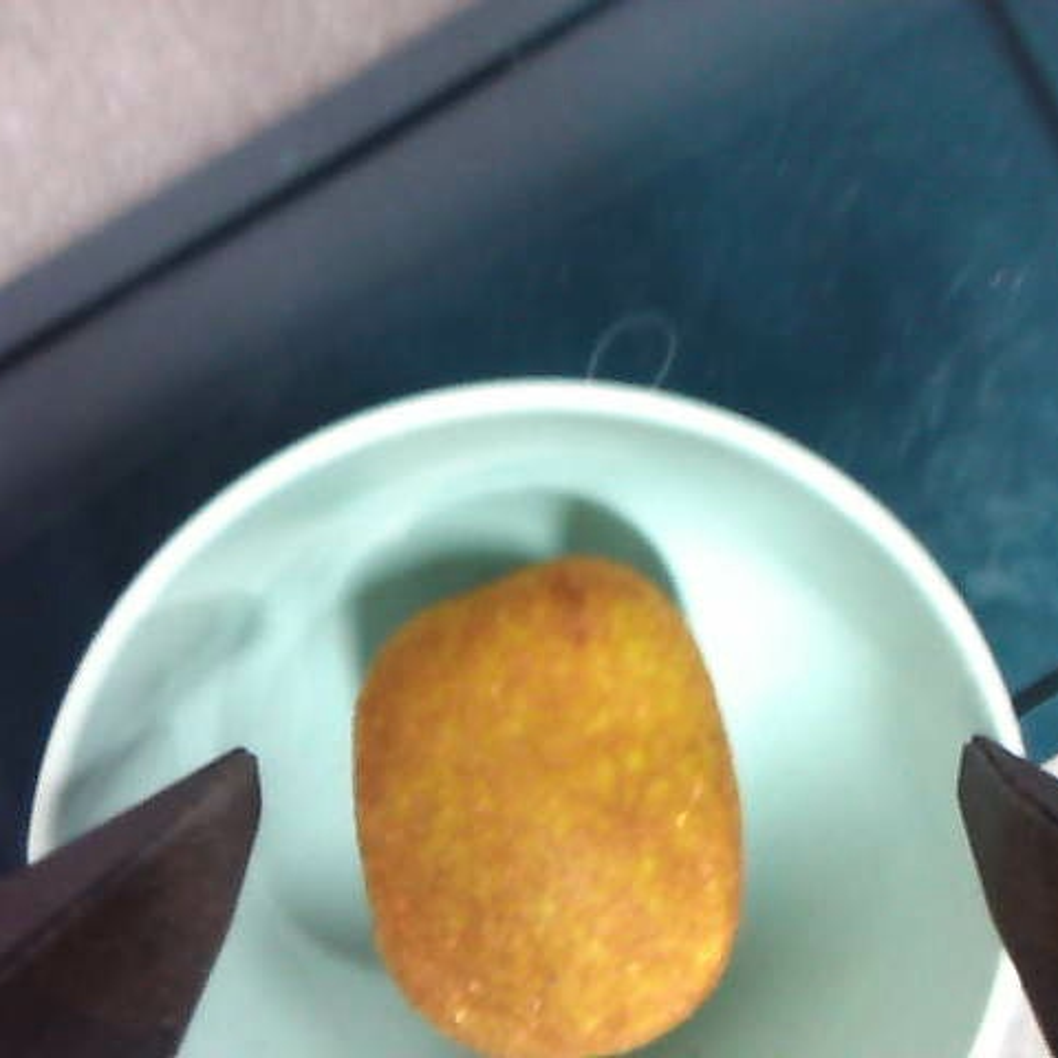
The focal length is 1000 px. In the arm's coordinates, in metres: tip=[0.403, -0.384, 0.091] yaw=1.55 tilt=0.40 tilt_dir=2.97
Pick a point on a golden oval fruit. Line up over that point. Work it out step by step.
Golden oval fruit: pixel (549, 805)
Spot straight below the gripper: (616, 753)
Error right in the image: about -0.009 m
Error up in the image: about -0.006 m
Image right, in the arm's axes = (cos(yaw), sin(yaw)) = (cos(1.55), sin(1.55)) = (0.021, 1.000)
Image up, in the arm's axes = (-sin(yaw), cos(yaw)) = (-1.000, 0.021)
Move = error right * image right + error up * image up = -0.009 * (0.021, 1.000) + (-0.006) * (-1.000, 0.021) = (0.006, -0.009) m
Target = tip + move = (0.403, -0.384) + (0.006, -0.009) = (0.409, -0.393) m
Distance to move = sqrt(0.006^2 + (-0.009)^2) = 0.011 m
Already lined up (within 0.02 m)? 0.011 < 0.02, so yes
